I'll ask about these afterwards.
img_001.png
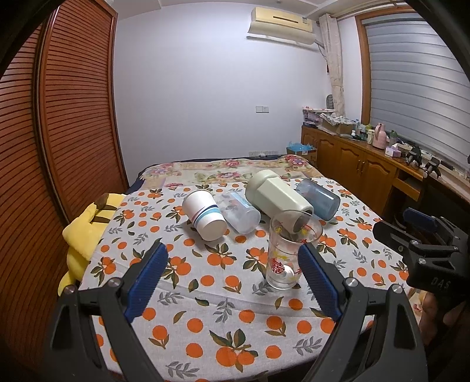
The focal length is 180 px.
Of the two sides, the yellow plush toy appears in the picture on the left.
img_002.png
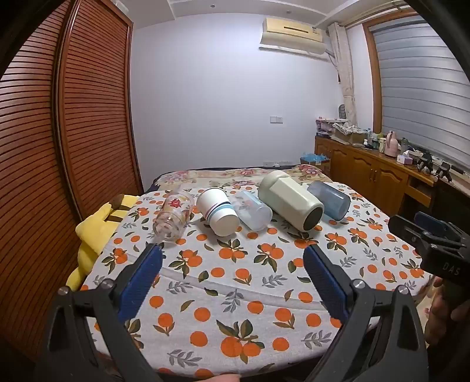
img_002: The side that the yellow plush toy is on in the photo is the left.
